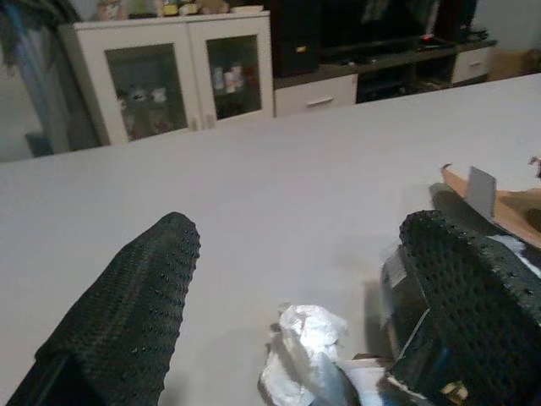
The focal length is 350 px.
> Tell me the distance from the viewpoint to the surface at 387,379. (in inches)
6.2 inches
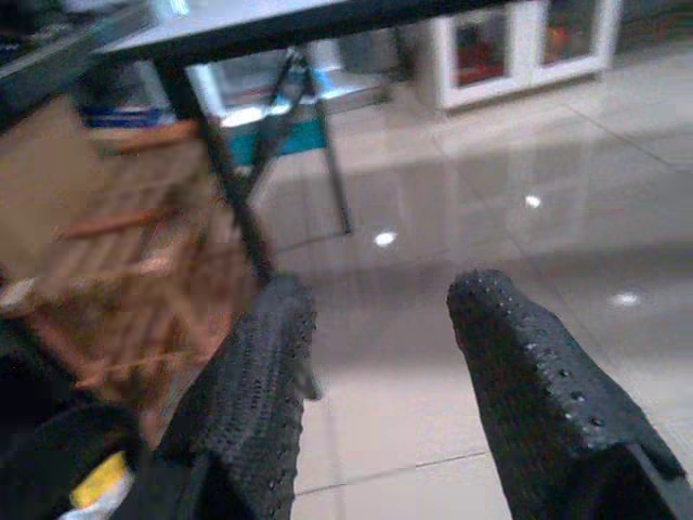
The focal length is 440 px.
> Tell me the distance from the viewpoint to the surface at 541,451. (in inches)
2.5 inches
